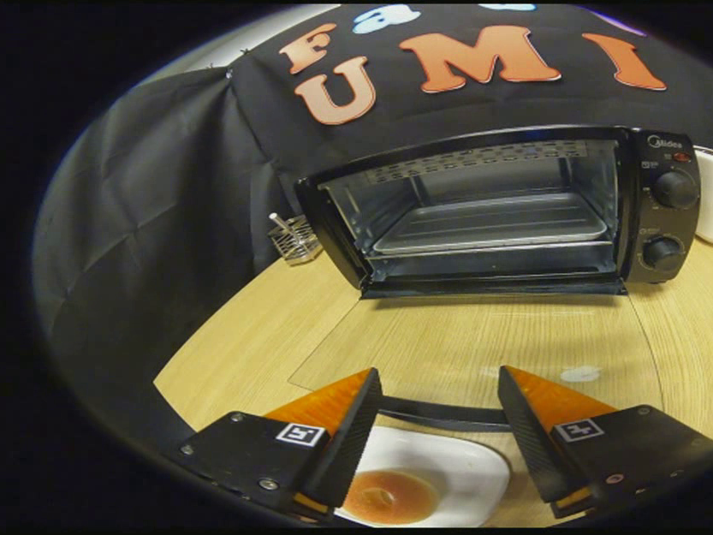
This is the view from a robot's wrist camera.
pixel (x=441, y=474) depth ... 120 mm.
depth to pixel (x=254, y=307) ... 485 mm.
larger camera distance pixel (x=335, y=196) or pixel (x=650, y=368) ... Pixel (x=335, y=196).
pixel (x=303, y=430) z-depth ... 77 mm.
